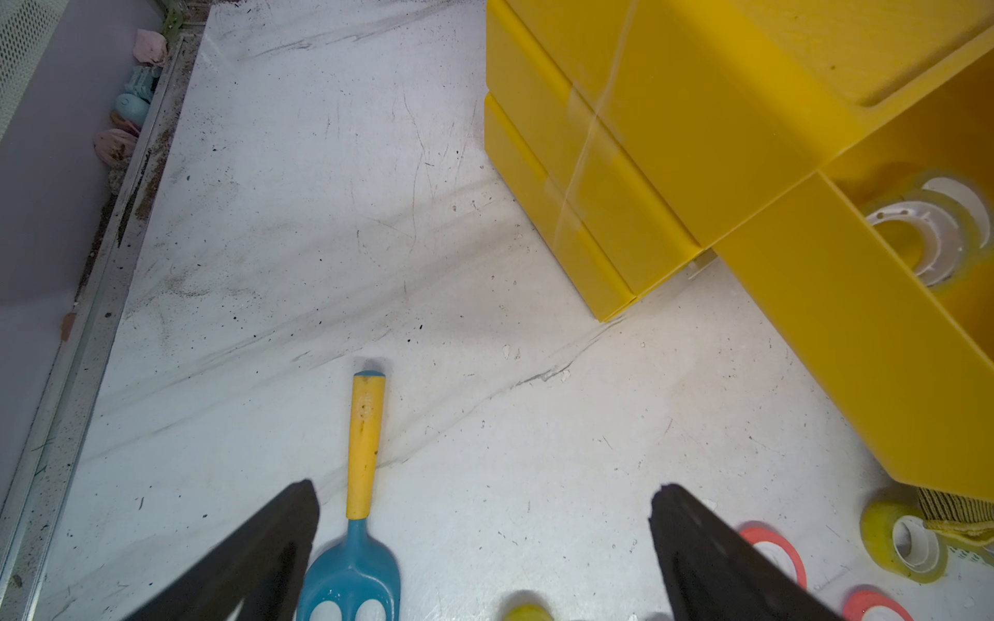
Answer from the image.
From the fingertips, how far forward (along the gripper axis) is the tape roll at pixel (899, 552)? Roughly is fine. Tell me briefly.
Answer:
About 93mm, forward only.
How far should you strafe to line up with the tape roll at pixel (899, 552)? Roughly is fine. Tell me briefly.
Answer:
From here, 308mm to the right.
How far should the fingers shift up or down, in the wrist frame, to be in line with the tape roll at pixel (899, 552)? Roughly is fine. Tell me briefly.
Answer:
Offset is 185mm down.
